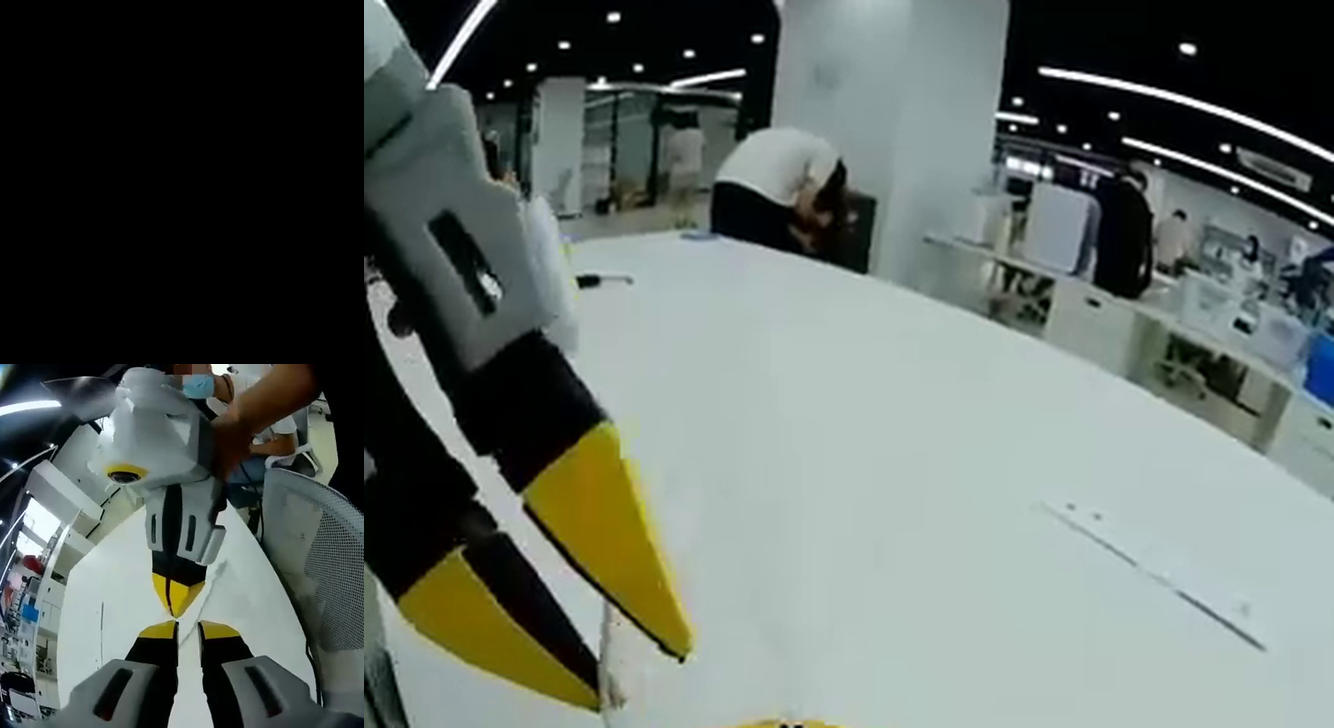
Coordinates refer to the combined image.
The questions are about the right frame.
i need the depth for the white tabletop near [991, 473]
In m, please. 0.537 m
What's the camera depth reading for the point at [488, 332]? In m, please. 0.084 m
From the camera's point of view, is the point at [1048, 434] more than 0.81 m away? Answer yes or no. no
Looking at this photo, what's the depth of the point at [462, 670]? In m, please. 0.234 m
